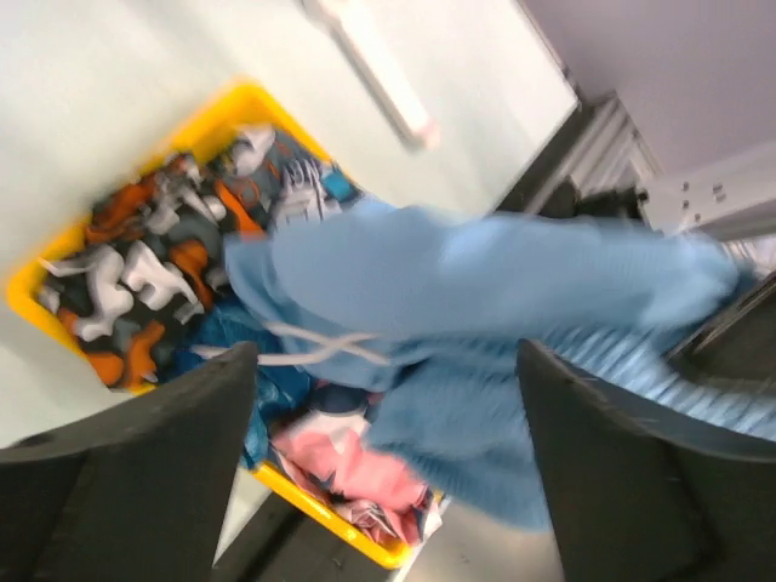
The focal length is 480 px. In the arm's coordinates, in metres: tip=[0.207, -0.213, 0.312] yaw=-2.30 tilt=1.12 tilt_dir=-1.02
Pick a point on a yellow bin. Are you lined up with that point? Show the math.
Yellow bin: pixel (244, 106)
Going straight down, the gripper lands at: (215, 364)
Gap right in the image: about 0.002 m
Gap up in the image: about 0.212 m
Image right, in the arm's axes = (cos(yaw), sin(yaw)) = (cos(-2.30), sin(-2.30)) = (-0.666, -0.746)
Image up, in the arm's axes = (-sin(yaw), cos(yaw)) = (0.746, -0.666)
Move = gap right * image right + gap up * image up = 0.002 * (-0.666, -0.746) + 0.212 * (0.746, -0.666) = (0.157, -0.143) m
New position = tip + move = (0.207, -0.213) + (0.157, -0.143) = (0.364, -0.356) m
Length of the move = sqrt(0.157^2 + (-0.143)^2) = 0.212 m
Lined up (within 0.02 m)? 0.212 >= 0.02, so no
